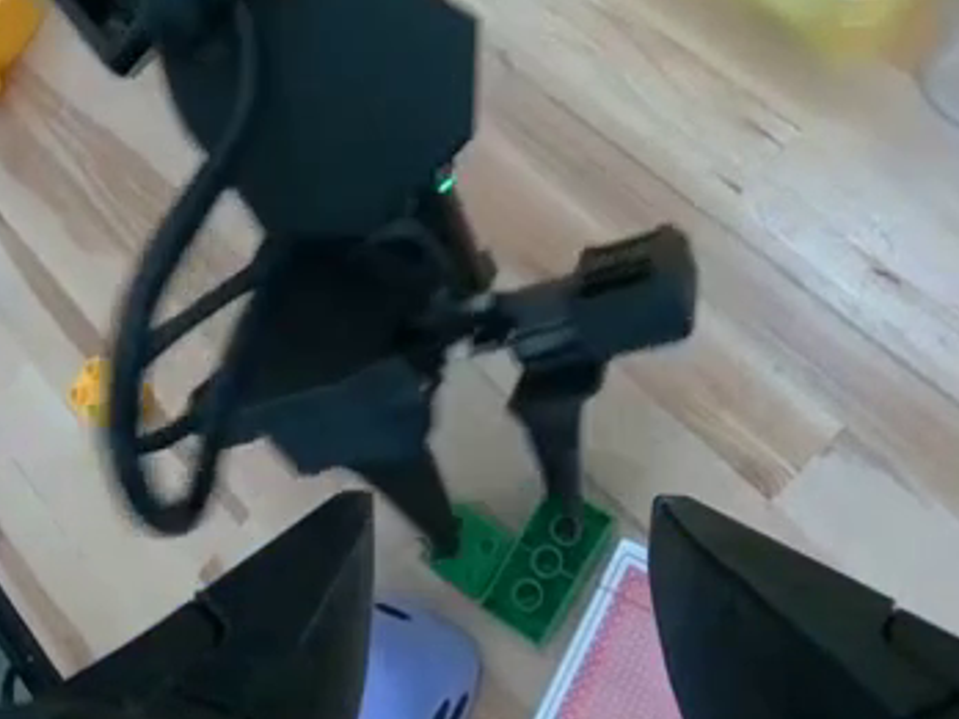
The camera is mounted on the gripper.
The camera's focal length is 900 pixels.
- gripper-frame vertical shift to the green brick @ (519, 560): down by 15.6 cm
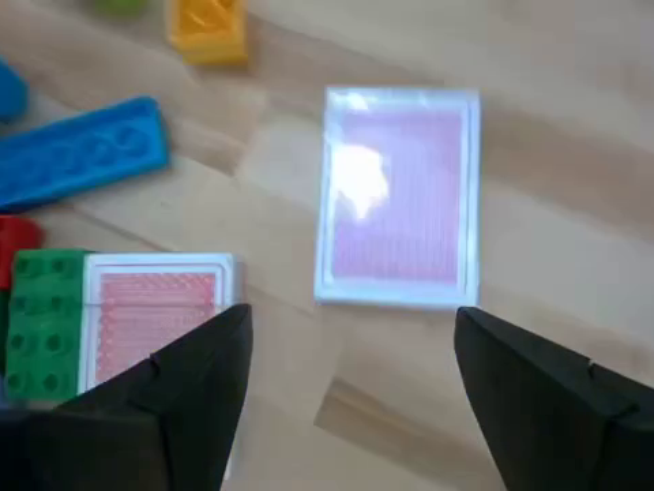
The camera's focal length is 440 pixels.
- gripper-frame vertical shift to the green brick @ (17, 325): down by 4.1 cm
